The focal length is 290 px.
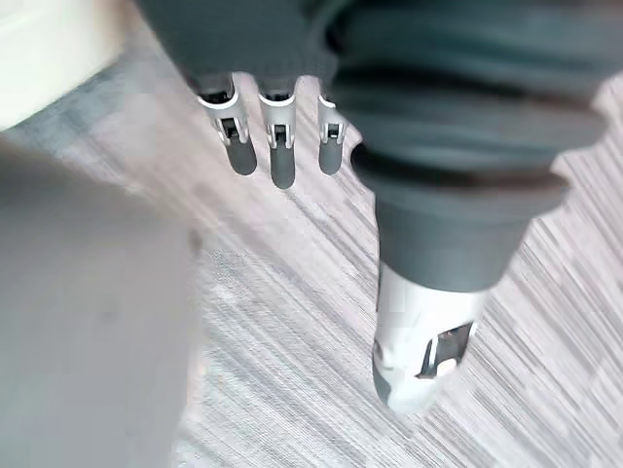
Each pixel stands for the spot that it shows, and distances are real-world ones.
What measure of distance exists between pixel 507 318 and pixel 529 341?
0.105 m

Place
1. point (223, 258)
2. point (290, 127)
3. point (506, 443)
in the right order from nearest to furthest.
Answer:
point (290, 127) < point (223, 258) < point (506, 443)

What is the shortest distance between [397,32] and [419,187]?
0.046m

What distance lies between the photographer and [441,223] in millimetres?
110

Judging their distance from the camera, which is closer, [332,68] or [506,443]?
[332,68]

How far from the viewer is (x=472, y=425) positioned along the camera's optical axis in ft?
2.408

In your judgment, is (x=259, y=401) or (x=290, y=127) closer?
(x=290, y=127)

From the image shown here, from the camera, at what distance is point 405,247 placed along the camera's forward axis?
0.401ft

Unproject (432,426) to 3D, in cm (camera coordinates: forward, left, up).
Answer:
(69.2, -26.5, -43.1)

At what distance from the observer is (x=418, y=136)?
9.4 centimetres

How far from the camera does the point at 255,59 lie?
93 mm

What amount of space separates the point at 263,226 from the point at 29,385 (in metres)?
0.467

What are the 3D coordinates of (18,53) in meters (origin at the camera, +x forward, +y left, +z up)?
(0.350, 0.365, 0.229)

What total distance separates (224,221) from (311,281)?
0.210 m

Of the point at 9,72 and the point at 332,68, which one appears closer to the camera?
the point at 332,68

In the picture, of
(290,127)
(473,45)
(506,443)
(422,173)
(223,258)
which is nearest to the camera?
(473,45)

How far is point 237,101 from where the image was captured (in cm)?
13.0

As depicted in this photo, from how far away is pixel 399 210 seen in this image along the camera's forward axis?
0.113 meters

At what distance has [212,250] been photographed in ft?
1.791

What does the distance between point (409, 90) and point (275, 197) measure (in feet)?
1.711

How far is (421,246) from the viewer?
0.119 m

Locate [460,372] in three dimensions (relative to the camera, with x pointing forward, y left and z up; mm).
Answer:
(731, -350, -323)
